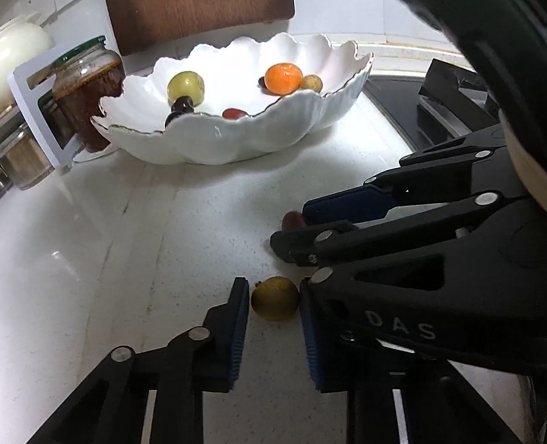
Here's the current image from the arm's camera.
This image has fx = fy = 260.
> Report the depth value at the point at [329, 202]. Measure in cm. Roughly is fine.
14 centimetres
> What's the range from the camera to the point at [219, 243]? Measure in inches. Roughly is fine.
6 inches
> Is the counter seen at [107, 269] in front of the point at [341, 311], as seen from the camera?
Nope
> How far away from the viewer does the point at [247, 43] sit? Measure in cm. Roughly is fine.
31 centimetres
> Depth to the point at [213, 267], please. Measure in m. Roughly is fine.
0.15 metres
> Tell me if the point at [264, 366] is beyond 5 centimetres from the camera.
Yep
